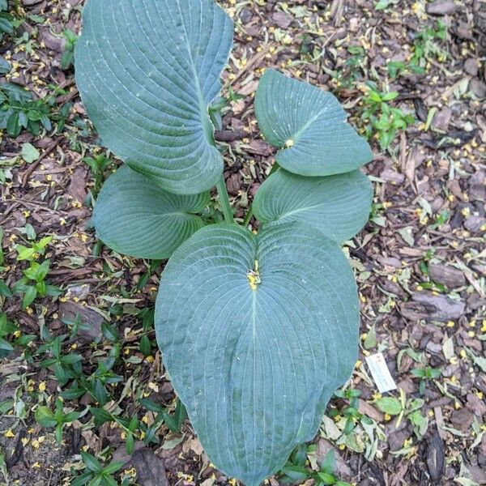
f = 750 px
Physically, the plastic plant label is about six centimetres in length.
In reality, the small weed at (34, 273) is six centimetres wide.
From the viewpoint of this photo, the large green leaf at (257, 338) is eighty-two centimetres away.
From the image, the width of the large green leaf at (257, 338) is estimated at twenty-two centimetres.
